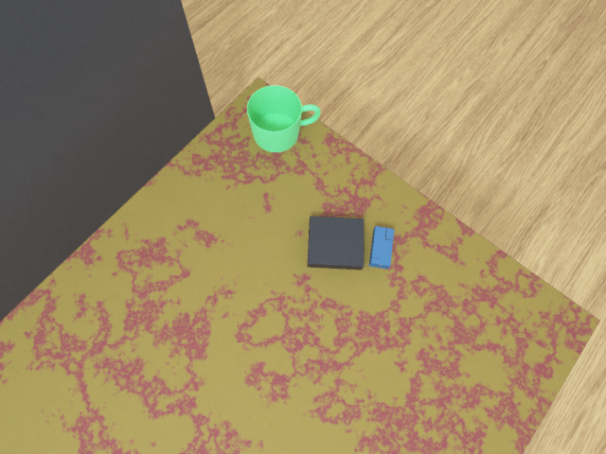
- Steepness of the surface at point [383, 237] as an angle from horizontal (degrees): 0°
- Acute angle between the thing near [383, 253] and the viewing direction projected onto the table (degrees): 6°
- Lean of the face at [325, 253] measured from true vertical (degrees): 90°
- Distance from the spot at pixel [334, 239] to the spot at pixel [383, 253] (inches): 3.1 inches
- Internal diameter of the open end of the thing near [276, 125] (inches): 3.4 inches
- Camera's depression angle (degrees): 70°
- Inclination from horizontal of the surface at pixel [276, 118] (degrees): 1°
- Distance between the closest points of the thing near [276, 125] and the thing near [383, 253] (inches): 8.0 inches
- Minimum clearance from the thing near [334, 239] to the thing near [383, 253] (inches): 0.4 inches
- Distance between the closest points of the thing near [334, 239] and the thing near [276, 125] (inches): 5.3 inches
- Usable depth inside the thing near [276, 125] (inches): 2.8 inches
